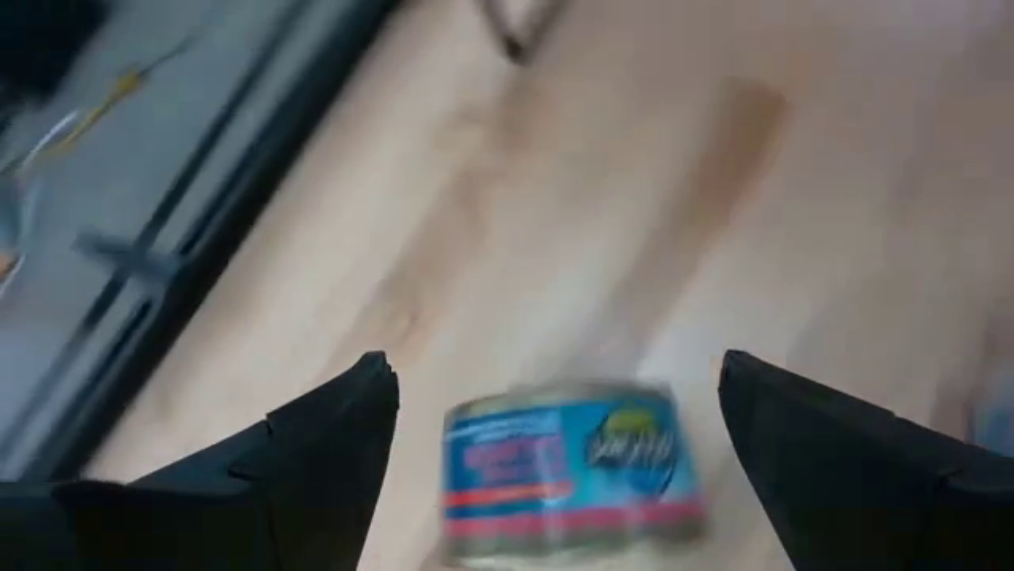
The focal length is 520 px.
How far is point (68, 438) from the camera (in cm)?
27.6
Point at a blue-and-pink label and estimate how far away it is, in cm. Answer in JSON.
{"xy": [579, 465], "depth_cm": 14.0}
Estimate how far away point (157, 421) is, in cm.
27.7
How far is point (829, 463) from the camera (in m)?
0.074
